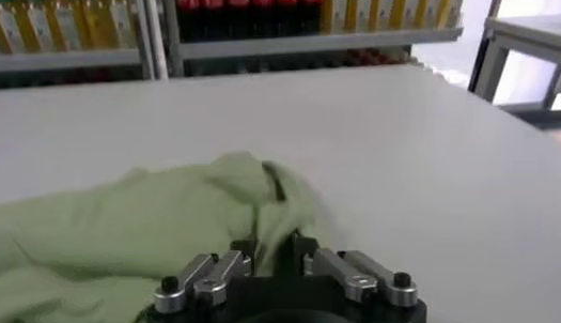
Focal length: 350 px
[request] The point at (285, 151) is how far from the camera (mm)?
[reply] It's about 353 mm away.
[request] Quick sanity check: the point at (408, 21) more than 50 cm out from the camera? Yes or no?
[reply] Yes.
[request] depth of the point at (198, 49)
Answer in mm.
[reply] 1011 mm.
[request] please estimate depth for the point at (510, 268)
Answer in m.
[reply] That's 0.225 m.
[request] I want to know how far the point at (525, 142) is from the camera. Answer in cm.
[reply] That's 36.9 cm.
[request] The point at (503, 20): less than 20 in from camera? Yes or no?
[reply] No.
